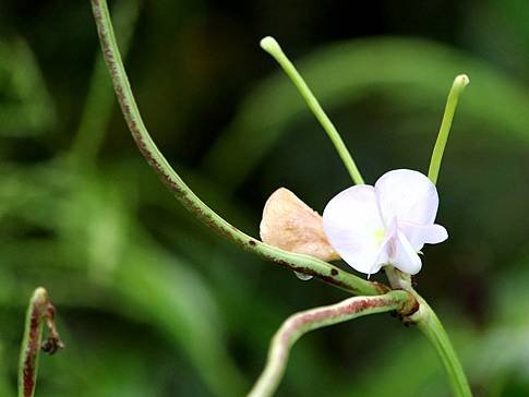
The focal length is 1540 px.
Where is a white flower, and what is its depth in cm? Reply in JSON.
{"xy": [384, 221], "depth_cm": 34.5}
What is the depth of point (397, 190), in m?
0.34
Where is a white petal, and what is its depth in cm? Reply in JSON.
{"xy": [355, 227], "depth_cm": 34.3}
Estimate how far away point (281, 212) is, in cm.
34.8
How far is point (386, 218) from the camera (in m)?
0.34
